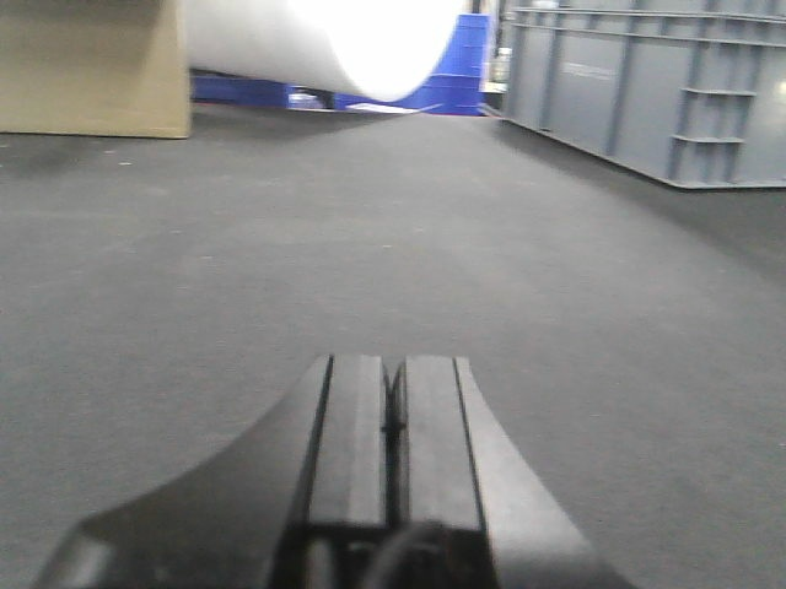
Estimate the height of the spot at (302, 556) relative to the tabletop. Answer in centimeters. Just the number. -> 15.8
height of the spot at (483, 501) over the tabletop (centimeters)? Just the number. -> 15.6
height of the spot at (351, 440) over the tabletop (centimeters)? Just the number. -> 15.7
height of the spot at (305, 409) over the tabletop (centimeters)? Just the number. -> 15.2
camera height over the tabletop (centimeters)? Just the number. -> 21.3
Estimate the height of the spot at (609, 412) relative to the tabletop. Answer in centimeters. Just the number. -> 0.0
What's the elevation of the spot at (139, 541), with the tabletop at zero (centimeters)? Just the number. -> 16.4
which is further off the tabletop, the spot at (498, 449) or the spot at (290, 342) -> spot at (498, 449)
